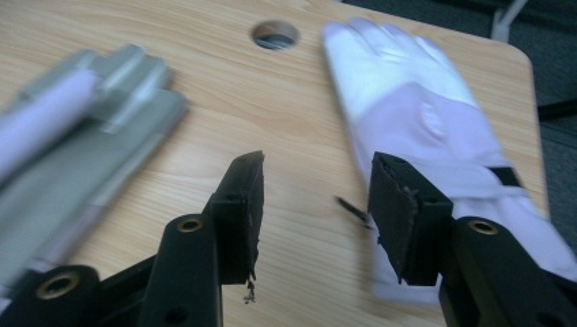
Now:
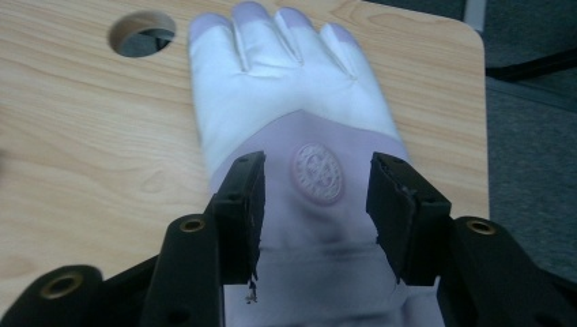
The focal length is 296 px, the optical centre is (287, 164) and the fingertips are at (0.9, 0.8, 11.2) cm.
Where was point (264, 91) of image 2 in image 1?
[390, 69]
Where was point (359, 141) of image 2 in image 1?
[455, 108]
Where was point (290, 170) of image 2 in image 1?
[415, 114]
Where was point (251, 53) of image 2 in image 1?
[376, 46]
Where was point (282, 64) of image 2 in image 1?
[399, 54]
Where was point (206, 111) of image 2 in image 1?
[346, 80]
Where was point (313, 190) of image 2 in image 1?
[432, 128]
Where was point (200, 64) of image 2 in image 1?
[338, 52]
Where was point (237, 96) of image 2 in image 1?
[371, 71]
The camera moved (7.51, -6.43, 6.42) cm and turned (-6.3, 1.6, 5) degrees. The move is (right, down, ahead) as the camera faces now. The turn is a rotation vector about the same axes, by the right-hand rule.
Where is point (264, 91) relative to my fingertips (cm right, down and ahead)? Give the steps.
Same point in image 1: (390, 69)
Lens distortion: small
Without the rotation = (390, 69) rotated by (6.3, -1.6, -5) degrees = (375, 24)
Disparity in x = 375 - 264 = 111 px
Pixels from centre = 375 - 287 = 88 px
Depth = (focal length * move right - pixels from centre * move ahead) / disparity = (296 * 7.51 - 88 * 6.42) / 111 = (2222.96 - 564.96) / 111 = 1658 / 111 = 14.9 cm
Right of the camera = (x - centre x) * depth / focal length = (264 - 287) * 14.9 / 296 = -1.2 cm
Down from the camera = (y - centre y) * depth / focal length = (91 - 164) * 14.9 / 296 = -3.7 cm
Offset = (right, down, depth) - fingertips = (-1.2, -3.7, 14.9) - (0.9, 0.8, 11.2) = (-2.1, -4.5, 3.7) cm
If I closed now, would that point be between the fingertips? no
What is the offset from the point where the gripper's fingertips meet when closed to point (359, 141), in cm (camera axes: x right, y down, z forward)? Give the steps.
Same point in image 1: (455, 108)
Lens distortion: small
Without the rotation = (455, 108) rotated by (6.3, -1.6, -5) degrees = (442, 60)
Disparity in x = 442 - 359 = 83 px
Pixels from centre = 442 - 287 = 155 px
Depth = (focal length * move right - pixels from centre * move ahead) / disparity = (296 * 7.51 - 155 * 6.42) / 83 = (2222.96 - 995.1) / 83 = 1227.86 / 83 = 14.8 cm
Right of the camera = (x - centre x) * depth / focal length = (359 - 287) * 14.8 / 296 = 3.6 cm
Down from the camera = (y - centre y) * depth / focal length = (141 - 164) * 14.8 / 296 = -1.2 cm
Offset = (right, down, depth) - fingertips = (3.6, -1.2, 14.8) - (0.9, 0.8, 11.2) = (2.7, -2.0, 3.6) cm
If I closed now, would that point be between the fingertips? no
